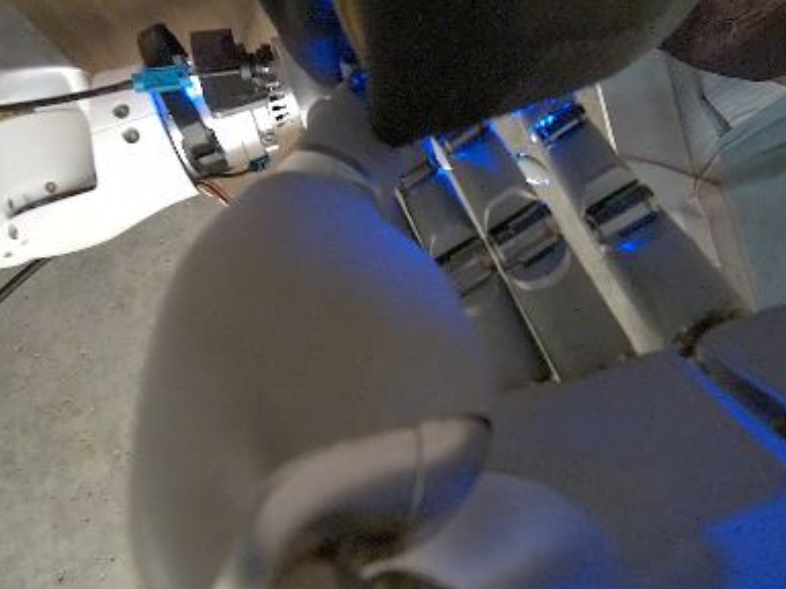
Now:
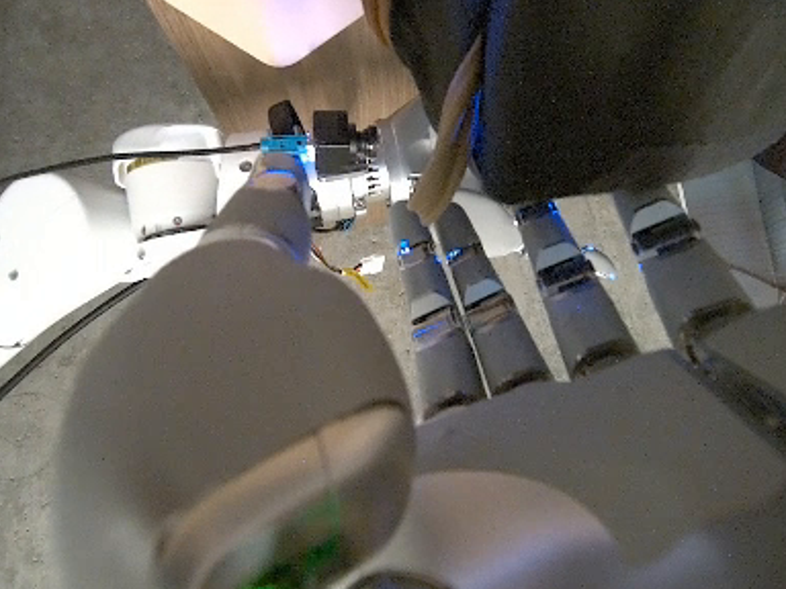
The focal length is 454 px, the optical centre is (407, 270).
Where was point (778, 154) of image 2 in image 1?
[688, 41]
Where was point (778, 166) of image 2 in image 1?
[688, 54]
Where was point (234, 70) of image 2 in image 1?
[77, 4]
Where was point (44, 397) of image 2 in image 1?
out of view
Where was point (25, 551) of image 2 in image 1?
out of view
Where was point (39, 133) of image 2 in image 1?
out of view
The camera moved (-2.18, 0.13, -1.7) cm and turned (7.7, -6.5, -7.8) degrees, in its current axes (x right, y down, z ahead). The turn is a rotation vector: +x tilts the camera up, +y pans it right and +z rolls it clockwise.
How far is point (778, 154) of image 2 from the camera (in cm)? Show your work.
Same point in image 1: (688, 41)
Lens distortion: small, but non-square pixels can throw off triangulation
Depth by eye ~ 61.7 cm
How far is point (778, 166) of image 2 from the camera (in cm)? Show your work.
Same point in image 1: (688, 54)
Lens distortion: small, but non-square pixels can throw off triangulation
Depth by eye ~ 62.3 cm
